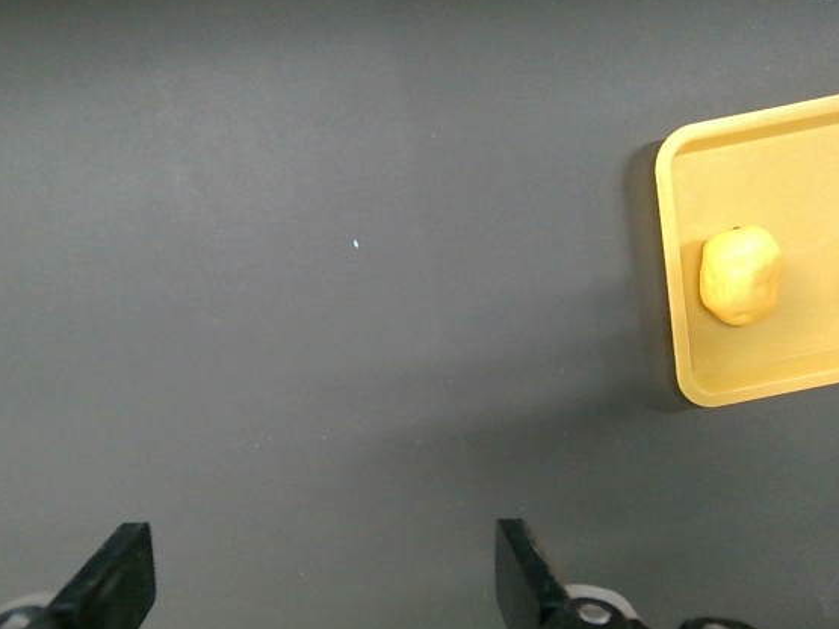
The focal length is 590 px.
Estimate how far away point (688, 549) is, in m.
0.611
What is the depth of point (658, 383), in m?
0.581
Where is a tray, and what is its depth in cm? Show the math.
Pixel: (678, 271)
Opposite edges: (748, 114), (748, 399)
Span in pixels = 399 - 114 = 285 px
True span ~ 26.6 cm
Distance from the camera = focal length * true span / span in pixels = 590 * 26.6 / 285 = 55.1 cm
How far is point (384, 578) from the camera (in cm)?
60.9
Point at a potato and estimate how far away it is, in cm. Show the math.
Pixel: (738, 277)
Opposite edges: (739, 227), (739, 325)
Span in pixels = 325 - 227 = 98 px
True span ~ 9.0 cm
Distance from the camera = focal length * true span / span in pixels = 590 * 9.0 / 98 = 54.2 cm
